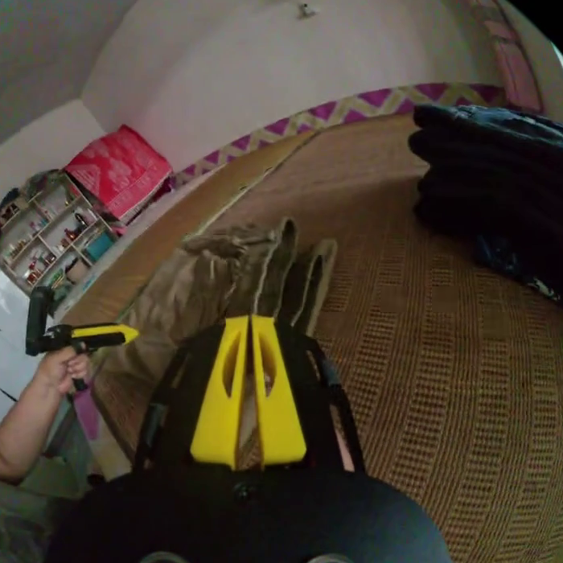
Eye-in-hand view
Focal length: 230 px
Of the spot at pixel (334,181) and the spot at pixel (195,125), the camera is closer to the spot at pixel (334,181).
The depth of the spot at pixel (67,241) is 179.6 centimetres.
In this image, the depth of the spot at pixel (437,188) is roughly 27.7 centimetres.
The spot at pixel (381,387) appears at a camera distance of 20.2 centimetres.
In camera coordinates, the spot at pixel (174,228) has a depth of 95.7 centimetres.
The distance from the spot at pixel (334,181) to the spot at pixel (381,387) is 56.2 centimetres.
